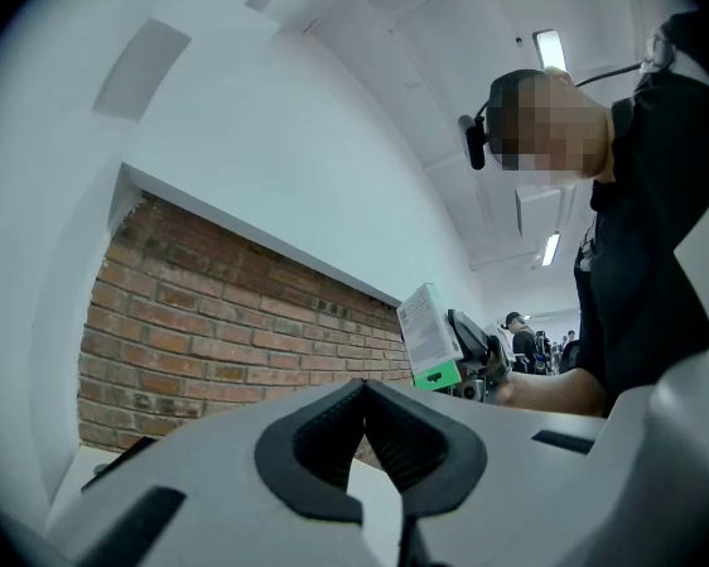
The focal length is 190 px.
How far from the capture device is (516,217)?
2.357 metres

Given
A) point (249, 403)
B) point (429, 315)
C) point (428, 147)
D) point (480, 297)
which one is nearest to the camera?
point (429, 315)

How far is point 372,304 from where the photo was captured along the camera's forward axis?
1.054 meters

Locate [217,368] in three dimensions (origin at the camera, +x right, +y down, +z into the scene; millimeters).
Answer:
(-397, 242, 460)

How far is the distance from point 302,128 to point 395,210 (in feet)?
2.306

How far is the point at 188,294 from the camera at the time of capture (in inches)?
17.37

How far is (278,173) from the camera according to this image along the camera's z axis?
553mm

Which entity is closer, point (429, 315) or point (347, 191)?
point (429, 315)

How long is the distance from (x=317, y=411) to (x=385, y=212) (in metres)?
1.082

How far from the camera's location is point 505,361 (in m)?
0.215

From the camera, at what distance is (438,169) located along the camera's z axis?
1.950 m

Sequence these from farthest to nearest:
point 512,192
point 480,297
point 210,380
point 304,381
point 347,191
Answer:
1. point 480,297
2. point 512,192
3. point 347,191
4. point 304,381
5. point 210,380

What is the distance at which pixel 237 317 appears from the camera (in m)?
0.537

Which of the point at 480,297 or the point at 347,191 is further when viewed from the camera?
the point at 480,297

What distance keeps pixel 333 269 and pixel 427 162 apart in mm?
1981

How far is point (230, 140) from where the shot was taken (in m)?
0.435

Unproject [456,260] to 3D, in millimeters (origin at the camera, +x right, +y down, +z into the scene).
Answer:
(1310, -300, 2283)

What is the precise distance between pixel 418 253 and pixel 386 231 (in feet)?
1.336

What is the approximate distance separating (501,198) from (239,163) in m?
3.030

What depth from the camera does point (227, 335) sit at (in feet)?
1.655

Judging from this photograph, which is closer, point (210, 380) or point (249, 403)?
point (210, 380)

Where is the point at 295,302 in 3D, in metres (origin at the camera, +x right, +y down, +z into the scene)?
(-0.222, 0.071, 0.705)

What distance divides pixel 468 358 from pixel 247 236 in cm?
62.2
